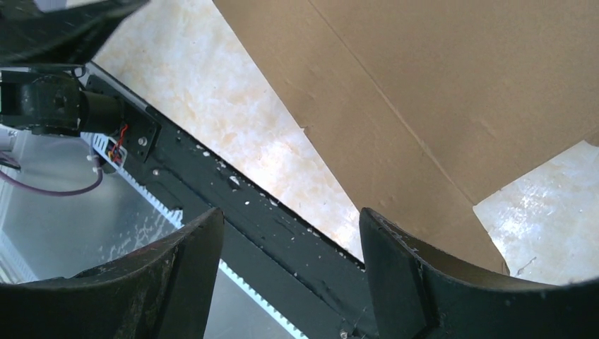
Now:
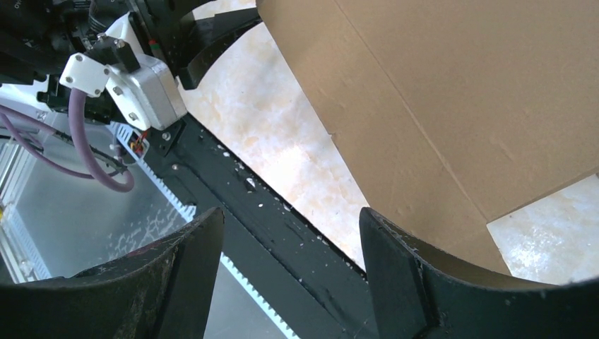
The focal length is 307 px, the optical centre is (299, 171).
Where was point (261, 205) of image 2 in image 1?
[247, 202]
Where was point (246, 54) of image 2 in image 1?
[213, 46]
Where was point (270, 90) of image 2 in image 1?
[243, 82]
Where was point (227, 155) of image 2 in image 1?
[207, 154]
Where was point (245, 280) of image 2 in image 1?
[240, 279]
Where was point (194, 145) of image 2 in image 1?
[172, 147]
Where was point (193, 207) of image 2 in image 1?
[179, 212]
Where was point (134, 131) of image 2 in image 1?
[110, 139]
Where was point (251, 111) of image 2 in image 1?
[226, 106]
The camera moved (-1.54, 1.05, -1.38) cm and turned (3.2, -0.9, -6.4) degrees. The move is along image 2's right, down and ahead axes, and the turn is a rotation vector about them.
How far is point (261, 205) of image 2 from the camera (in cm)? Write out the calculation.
Same point in image 1: (247, 202)
Lens distortion: small
Corrected for the turn = (247, 202) rotated by (-3.2, 0.9, 6.4) degrees = (248, 214)
Shift in x = 248 − 261 = -13 px
Pixels from centre = 248 − 299 = -51 px
Depth = (focal length × move right − pixels from centre × move ahead) ÷ shift = (307 × (-1.54) − (-51) × (-1.38)) ÷ (-13) = (-472.78 − 70.38) ÷ (-13) = -543.16 ÷ (-13) = 41.8 cm
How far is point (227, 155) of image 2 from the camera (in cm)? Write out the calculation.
Same point in image 1: (207, 154)
Lens distortion: small
Corrected for the turn = (207, 154) rotated by (-3.2, 0.9, 6.4) degrees = (214, 161)
Shift in x = 214 − 227 = -13 px
Pixels from centre = 214 − 299 = -85 px
Depth = (focal length × move right − pixels from centre × move ahead) ÷ shift = (307 × (-1.54) − (-85) × (-1.38)) ÷ (-13) = (-472.78 − 117.3) ÷ (-13) = -590.08 ÷ (-13) = 45.4 cm
